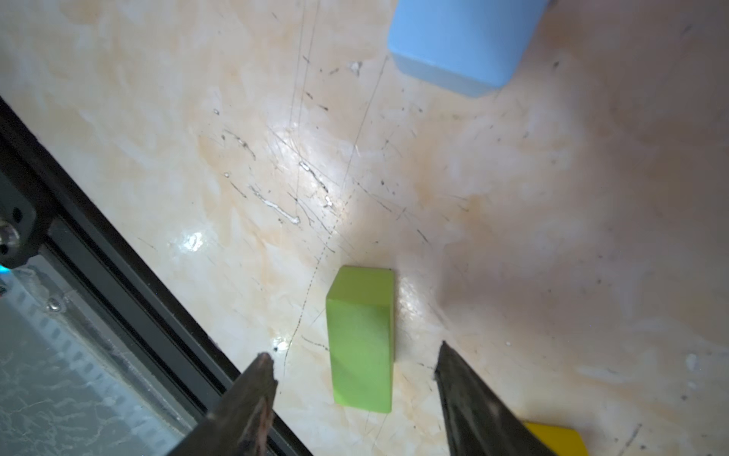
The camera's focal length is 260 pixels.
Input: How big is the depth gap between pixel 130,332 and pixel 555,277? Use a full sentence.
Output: Relative to pixel 555,277, pixel 130,332 is further back by 75mm.
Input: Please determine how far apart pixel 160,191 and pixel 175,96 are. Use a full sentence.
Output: Pixel 160,191 and pixel 175,96 are 46mm apart.
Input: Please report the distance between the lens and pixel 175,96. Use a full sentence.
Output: The distance between the camera and pixel 175,96 comes out to 112mm.
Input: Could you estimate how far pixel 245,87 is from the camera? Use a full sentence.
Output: Judging by eye, pixel 245,87 is 104mm from the camera.
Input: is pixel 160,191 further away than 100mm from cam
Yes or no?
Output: Yes
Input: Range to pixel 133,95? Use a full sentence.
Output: Along the camera's viewing axis, pixel 133,95 is 117mm out.
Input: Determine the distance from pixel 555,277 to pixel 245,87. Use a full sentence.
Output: Between pixel 555,277 and pixel 245,87, the distance is 140mm.
